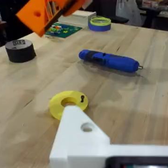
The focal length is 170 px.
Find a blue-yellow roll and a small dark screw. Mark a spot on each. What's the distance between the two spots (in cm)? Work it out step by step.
Blue-yellow roll: at (98, 21), depth ≈ 87.2 cm
Small dark screw: at (82, 98), depth ≈ 39.8 cm
Offset across the image ≈ 35.9 cm
Depth offset = 87.2 - 39.8 = 47.4 cm
Total distance = √(offset across the image² + depth offset²) = √(35.9² + 47.4²) = 59.5 cm
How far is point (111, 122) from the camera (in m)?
0.370
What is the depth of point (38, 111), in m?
0.388
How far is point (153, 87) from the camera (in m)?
0.483
